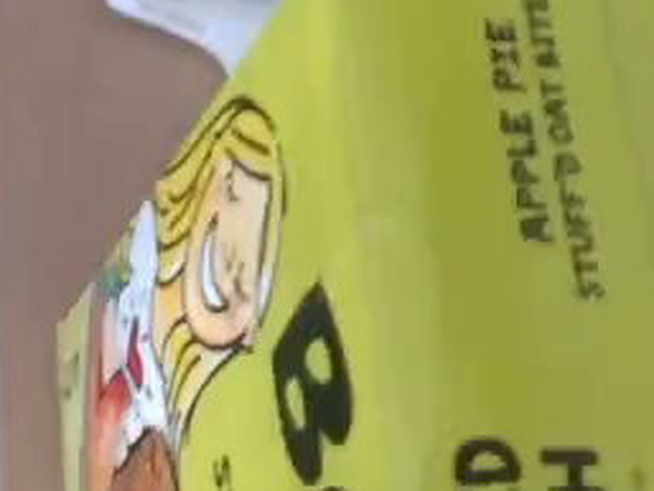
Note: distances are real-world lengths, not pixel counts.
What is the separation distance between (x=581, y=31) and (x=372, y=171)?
33 mm

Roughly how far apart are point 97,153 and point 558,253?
176 millimetres

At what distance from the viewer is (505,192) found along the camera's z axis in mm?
173

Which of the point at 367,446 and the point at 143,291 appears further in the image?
the point at 143,291

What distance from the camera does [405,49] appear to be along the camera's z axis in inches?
6.97

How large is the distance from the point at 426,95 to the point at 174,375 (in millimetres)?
74

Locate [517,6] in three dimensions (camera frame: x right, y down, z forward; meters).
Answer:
(0.023, -0.028, 0.184)

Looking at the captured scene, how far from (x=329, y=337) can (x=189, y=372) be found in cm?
5.3

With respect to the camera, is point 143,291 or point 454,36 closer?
point 454,36

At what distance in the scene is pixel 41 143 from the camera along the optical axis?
1.072ft

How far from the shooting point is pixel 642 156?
0.594 feet

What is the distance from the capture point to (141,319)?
246 millimetres

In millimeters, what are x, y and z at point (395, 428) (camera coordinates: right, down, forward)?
(7, 19, 162)

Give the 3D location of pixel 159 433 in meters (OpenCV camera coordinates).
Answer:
(-0.026, 0.029, 0.235)

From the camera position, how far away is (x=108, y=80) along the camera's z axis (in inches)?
13.27

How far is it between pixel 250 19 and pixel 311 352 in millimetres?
159

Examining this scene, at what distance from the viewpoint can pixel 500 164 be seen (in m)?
0.174

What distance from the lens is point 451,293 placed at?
0.167 m

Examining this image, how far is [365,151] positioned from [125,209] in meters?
0.162

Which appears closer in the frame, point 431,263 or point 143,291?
point 431,263

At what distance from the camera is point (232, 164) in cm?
20.9
